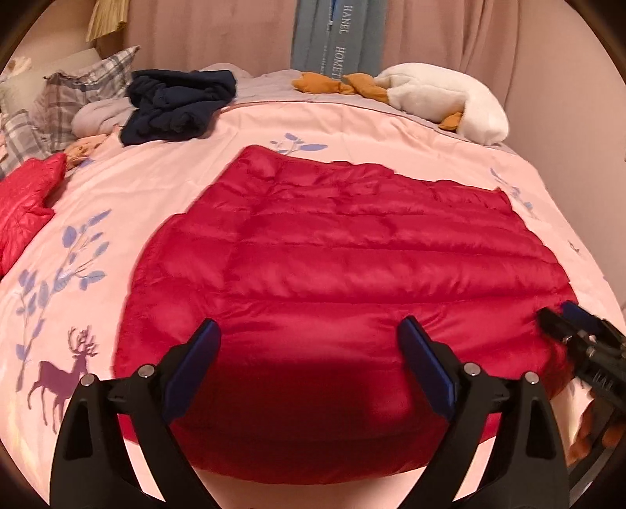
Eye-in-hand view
**Find the distance between pixel (x=461, y=185) and the camera. Round it.**
25 cm

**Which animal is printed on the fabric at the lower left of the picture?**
A deer

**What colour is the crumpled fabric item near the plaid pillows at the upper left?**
The crumpled fabric item is dark navy blue.

**Farther one, pixel (x=376, y=97) or the crumpled navy garment at (x=176, y=106)?**
pixel (x=376, y=97)

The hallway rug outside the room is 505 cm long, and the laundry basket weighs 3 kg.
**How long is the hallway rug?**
The hallway rug is 505 cm long.

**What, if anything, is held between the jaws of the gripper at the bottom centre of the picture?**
Nothing

**For the log: distance between the white plush goose at (x=442, y=102) and the pink bedspread at (x=176, y=165)? Round it.**
73 cm

